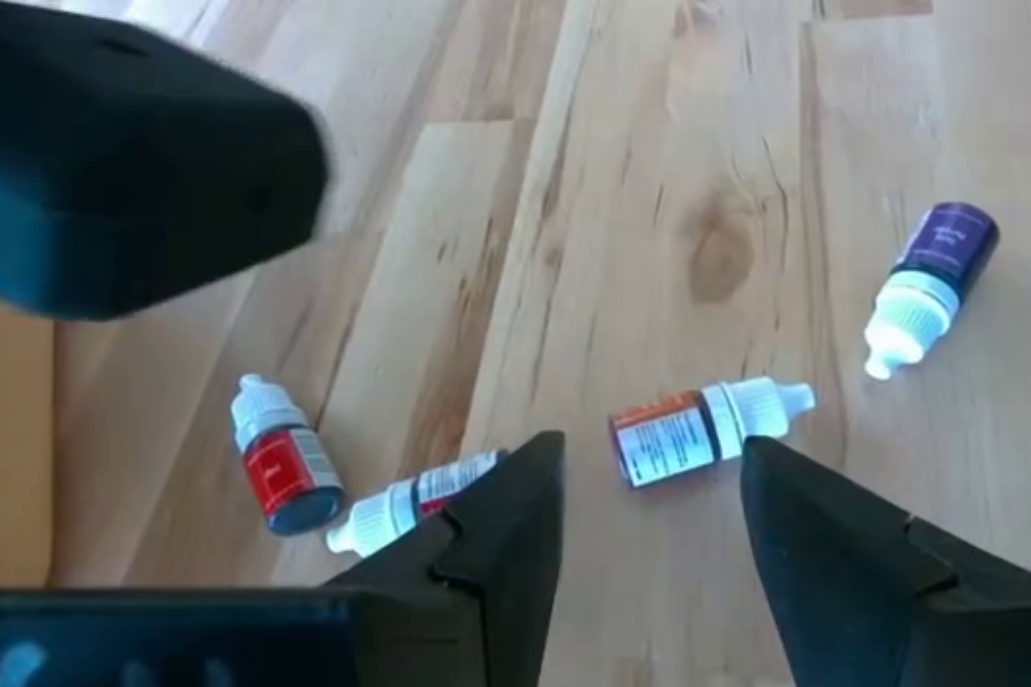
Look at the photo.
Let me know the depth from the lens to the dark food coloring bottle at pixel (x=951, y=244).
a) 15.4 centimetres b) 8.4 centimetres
a) 15.4 centimetres
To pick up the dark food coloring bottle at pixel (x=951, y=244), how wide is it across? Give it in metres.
0.018 metres.
